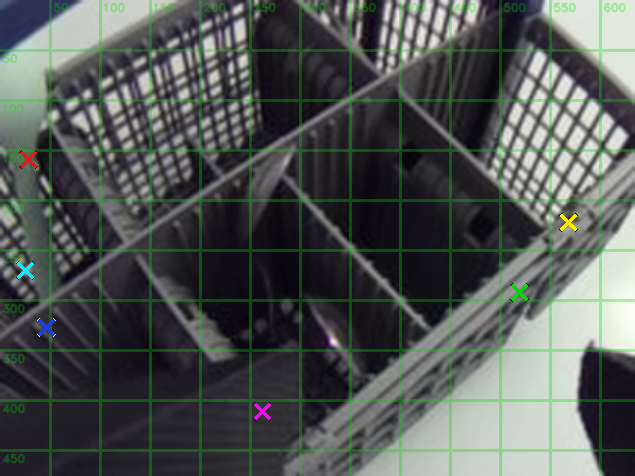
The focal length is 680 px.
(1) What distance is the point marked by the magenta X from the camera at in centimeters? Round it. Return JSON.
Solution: {"estimate_cm": 9}
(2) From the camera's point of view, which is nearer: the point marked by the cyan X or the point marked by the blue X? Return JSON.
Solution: {"estimate": "point marked by the blue X"}
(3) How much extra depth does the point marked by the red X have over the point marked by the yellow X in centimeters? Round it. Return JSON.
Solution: {"estimate_cm": 3}
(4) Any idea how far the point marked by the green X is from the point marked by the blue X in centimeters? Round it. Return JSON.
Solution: {"estimate_cm": 14}
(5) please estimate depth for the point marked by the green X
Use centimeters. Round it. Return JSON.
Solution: {"estimate_cm": 20}
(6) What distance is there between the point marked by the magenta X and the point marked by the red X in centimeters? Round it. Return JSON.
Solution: {"estimate_cm": 17}
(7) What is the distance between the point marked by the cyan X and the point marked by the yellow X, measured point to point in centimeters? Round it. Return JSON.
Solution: {"estimate_cm": 21}
